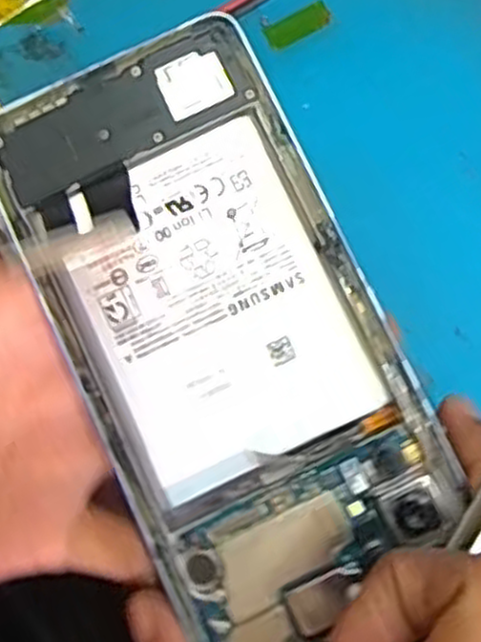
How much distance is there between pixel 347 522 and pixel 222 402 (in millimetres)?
40

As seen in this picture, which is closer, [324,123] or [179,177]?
[179,177]

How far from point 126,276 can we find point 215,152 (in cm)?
3.7

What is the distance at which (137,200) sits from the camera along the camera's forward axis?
0.600 feet

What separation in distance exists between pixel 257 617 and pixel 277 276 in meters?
0.078

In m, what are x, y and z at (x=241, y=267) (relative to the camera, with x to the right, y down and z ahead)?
(0.000, -0.013, 0.183)

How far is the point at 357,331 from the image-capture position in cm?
18.4

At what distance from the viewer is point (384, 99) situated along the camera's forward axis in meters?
0.244

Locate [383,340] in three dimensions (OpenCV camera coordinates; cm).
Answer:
(3.4, 0.4, 18.3)

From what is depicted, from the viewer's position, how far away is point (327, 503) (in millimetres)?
185

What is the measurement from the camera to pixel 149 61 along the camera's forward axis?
0.598 feet

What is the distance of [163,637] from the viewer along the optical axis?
18.3 centimetres

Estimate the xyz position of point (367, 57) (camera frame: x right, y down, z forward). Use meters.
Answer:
(0.043, -0.088, 0.246)

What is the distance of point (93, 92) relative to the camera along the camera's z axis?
18.3 cm

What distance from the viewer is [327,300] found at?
18.3cm

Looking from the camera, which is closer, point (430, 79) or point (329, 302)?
point (329, 302)

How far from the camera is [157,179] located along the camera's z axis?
0.183m

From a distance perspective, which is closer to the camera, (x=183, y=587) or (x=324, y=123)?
(x=183, y=587)

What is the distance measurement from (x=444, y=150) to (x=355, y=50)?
4.6 cm

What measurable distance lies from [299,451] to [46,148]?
9.6 cm

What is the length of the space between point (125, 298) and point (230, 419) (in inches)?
1.51
